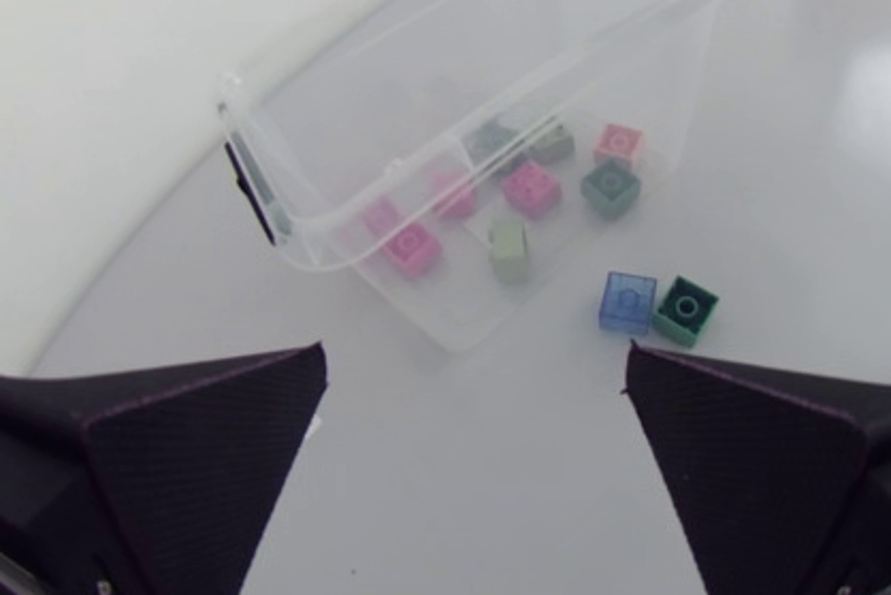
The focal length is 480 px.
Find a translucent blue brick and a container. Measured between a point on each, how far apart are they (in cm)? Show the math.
Translucent blue brick: pixel (629, 291), depth ≈ 28.4 cm
Container: pixel (521, 43), depth ≈ 37.0 cm
Offset across the image ≈ 19.7 cm
Depth offset = 37.0 − 28.4 = 8.6 cm
Straight-line distance = √(offset across the image² + depth offset²) = √(19.7² + 8.6²) = 21.5 cm
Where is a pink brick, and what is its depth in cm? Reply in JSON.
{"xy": [529, 186], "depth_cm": 23.8}
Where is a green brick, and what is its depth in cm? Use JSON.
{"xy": [681, 314], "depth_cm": 26.6}
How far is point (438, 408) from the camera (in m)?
0.292
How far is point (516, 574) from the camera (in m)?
0.220
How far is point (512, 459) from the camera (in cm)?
26.2
